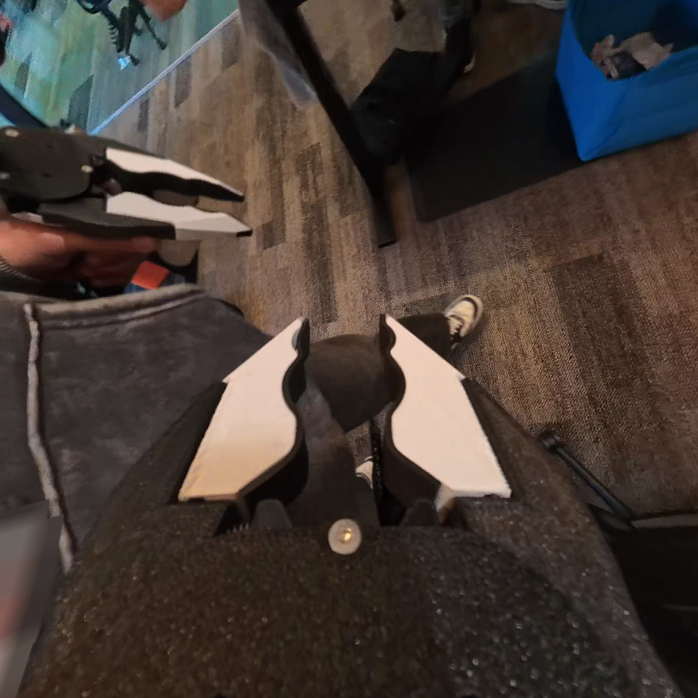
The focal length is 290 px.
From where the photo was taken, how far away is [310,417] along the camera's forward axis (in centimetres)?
25.4

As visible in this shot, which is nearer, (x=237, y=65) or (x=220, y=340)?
(x=220, y=340)

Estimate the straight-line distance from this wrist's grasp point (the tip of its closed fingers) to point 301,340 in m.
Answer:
0.042

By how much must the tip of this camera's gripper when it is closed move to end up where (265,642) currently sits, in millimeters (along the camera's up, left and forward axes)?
(-55, 11, -112)

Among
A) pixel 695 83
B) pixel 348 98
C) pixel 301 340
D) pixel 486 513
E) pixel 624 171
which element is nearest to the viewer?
pixel 486 513

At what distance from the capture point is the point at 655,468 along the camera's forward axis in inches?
31.90

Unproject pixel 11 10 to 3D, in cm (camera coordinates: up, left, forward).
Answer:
(482.5, 482.0, 417.7)

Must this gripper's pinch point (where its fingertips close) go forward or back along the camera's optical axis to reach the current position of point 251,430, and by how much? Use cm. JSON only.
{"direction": "back", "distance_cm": 7.6}

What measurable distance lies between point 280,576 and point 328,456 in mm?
218

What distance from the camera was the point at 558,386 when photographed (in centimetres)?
93.8

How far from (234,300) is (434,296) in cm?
108.2

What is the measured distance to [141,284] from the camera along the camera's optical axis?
1499mm

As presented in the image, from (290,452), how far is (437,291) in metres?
1.173

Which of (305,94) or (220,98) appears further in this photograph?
(220,98)

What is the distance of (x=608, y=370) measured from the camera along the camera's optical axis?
89.1 centimetres

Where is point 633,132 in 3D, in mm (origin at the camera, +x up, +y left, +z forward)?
(650, -856, 880)

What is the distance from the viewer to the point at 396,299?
122.5cm

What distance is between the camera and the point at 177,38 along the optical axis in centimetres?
244.0

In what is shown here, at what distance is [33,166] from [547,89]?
1576mm

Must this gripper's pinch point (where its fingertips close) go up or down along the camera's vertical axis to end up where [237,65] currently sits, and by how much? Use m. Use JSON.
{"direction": "up", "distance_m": 1.931}

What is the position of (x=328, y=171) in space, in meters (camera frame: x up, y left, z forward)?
(0.910, 0.107, 1.503)

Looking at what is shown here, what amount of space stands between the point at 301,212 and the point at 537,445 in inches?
65.50

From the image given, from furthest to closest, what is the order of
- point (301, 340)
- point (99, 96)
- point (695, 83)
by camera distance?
point (99, 96), point (695, 83), point (301, 340)

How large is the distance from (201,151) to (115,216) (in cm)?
237.1

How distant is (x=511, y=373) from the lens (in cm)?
100.0

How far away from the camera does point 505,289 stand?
1054 mm
